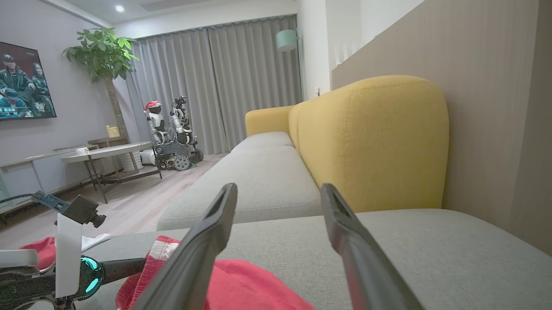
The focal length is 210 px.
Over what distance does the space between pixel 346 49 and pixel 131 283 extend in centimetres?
194.0

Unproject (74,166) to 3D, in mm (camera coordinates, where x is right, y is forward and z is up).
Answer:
(-2111, 2153, 62)

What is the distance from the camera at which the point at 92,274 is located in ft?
0.833

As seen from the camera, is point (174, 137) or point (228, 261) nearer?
point (228, 261)

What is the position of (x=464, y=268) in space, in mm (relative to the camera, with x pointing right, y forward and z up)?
(264, 289, -135)

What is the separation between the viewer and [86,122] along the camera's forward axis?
272.4 cm

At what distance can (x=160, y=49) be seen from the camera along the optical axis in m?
3.466

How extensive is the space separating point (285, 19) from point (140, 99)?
2788 mm

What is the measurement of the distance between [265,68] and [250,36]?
54.5cm

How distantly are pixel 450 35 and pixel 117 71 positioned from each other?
11.864 feet

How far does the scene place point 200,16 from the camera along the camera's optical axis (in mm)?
3319

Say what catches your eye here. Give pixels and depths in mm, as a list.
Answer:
- yellow backrest (380,141): 541 mm

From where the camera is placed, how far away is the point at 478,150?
1.583ft

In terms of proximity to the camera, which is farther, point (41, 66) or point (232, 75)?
point (232, 75)

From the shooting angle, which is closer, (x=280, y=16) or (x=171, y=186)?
(x=171, y=186)

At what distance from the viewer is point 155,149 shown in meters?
2.995

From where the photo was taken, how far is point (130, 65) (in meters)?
2.905

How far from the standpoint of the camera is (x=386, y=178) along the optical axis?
56.5 cm
